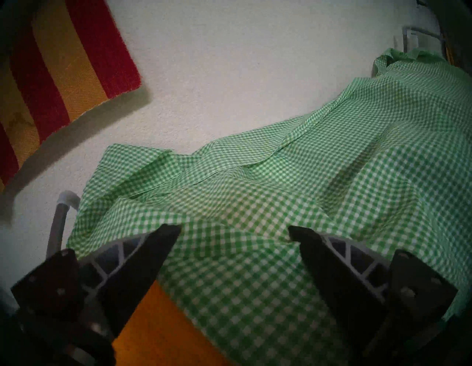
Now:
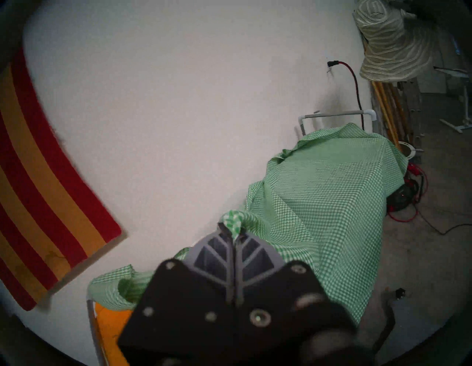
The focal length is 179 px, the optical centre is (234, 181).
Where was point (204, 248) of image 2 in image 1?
on the gripper
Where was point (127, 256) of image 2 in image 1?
[145, 138]
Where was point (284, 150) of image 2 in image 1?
[391, 52]
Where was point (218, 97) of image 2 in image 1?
out of view
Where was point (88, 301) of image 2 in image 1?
[60, 207]
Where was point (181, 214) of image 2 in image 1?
[244, 86]
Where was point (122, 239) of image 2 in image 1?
[139, 103]
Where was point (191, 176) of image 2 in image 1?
[274, 25]
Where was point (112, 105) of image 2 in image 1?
out of view
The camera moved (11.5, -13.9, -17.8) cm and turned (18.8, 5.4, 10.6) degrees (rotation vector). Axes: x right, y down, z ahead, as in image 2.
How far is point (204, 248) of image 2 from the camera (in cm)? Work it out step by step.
Match in image 1: it moves with the camera, so can't triangulate
Depth ≈ 9.8 cm
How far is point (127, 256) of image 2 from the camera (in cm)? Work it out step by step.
Match in image 1: (145, 138)
Lens distortion: too large to triangulate
Depth ≈ 41.2 cm
